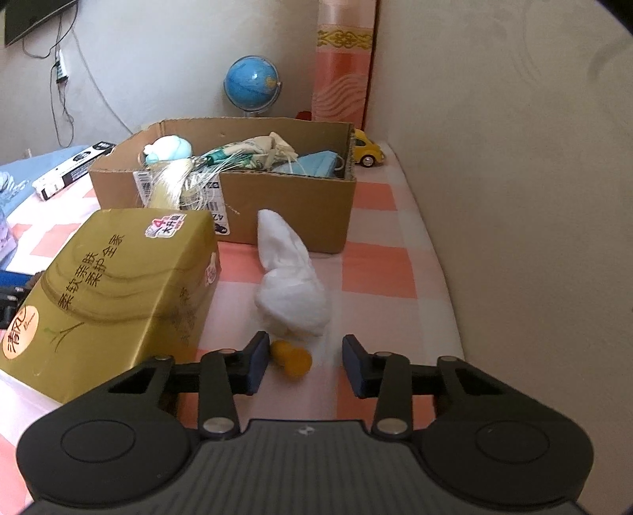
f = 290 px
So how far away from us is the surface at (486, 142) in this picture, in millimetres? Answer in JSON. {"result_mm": 162}
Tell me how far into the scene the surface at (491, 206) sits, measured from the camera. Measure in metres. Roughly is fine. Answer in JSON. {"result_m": 0.16}
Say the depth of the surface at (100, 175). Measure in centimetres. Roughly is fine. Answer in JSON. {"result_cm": 19}
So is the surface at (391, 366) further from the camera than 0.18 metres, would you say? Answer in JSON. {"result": false}
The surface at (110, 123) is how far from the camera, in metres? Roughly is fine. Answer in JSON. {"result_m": 1.11}
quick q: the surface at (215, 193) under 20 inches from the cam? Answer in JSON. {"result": true}
